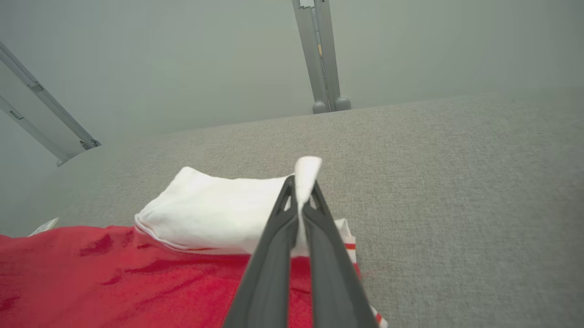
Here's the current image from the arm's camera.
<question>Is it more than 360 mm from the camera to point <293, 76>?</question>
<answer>yes</answer>
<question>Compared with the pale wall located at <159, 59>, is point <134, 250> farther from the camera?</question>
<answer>no</answer>
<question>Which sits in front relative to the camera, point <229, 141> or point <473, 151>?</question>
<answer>point <473, 151></answer>
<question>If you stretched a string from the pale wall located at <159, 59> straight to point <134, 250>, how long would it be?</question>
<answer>about 618 mm</answer>
